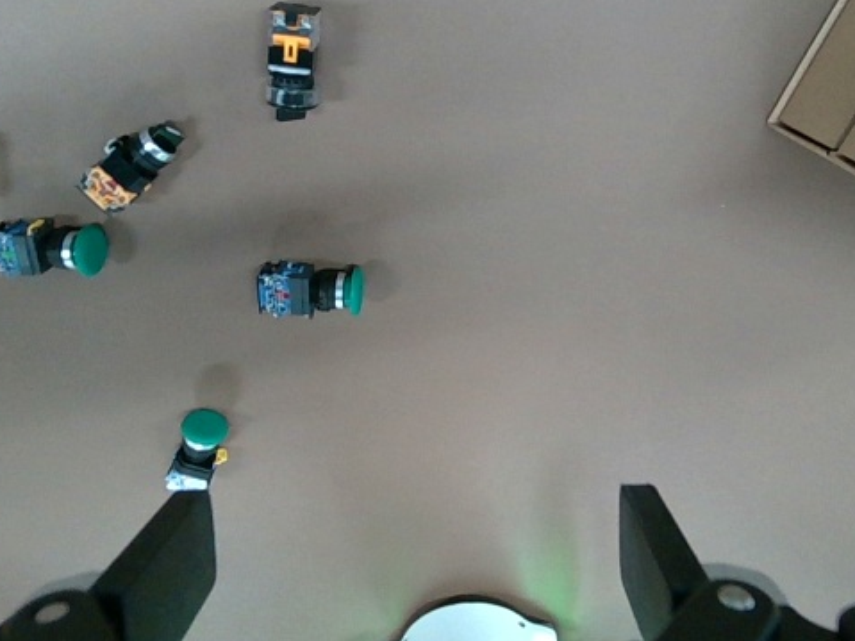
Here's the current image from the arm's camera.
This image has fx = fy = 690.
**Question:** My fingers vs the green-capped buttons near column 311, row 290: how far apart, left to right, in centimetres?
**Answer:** Left: 10.2 centimetres.

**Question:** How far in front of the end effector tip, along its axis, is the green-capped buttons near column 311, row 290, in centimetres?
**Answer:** Approx. 36.7 centimetres.

